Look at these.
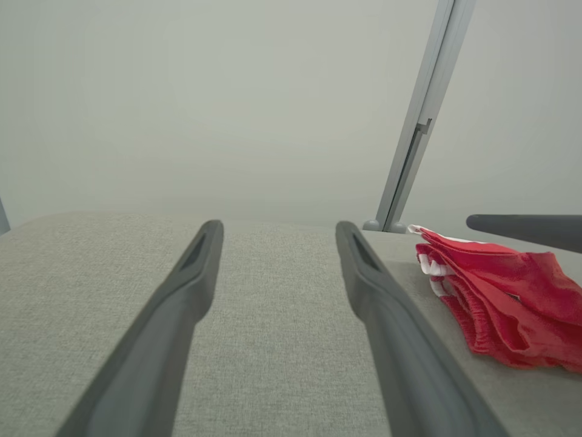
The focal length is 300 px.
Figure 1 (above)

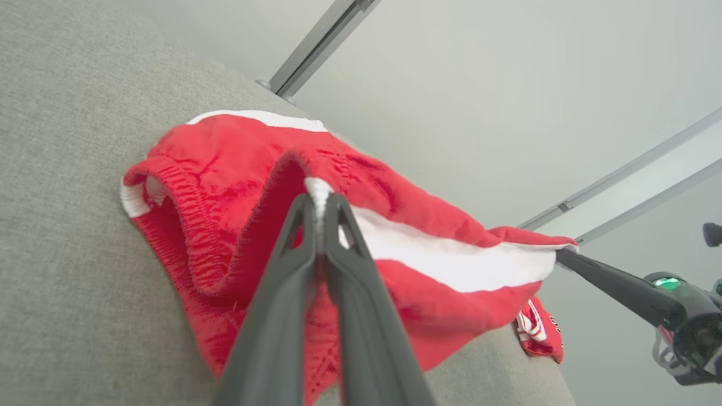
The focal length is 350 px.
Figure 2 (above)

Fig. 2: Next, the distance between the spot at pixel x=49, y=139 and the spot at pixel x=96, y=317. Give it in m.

0.10 m or so.

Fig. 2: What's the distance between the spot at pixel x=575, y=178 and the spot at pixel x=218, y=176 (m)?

My estimate is 1.32 m.

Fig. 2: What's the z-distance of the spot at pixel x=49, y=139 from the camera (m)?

Somewhere near 0.17 m.

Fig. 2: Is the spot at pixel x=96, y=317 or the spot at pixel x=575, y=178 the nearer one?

The spot at pixel x=96, y=317 is closer.

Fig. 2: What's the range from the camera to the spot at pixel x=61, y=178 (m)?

Roughly 0.16 m from the viewpoint.

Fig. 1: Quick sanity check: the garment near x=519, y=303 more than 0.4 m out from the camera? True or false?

false

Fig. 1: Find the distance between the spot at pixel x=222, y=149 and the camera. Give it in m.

Roughly 0.68 m from the viewpoint.

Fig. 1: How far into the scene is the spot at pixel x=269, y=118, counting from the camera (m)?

0.65 m or so.

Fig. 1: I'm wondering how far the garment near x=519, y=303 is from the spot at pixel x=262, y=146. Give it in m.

Just about 0.55 m.

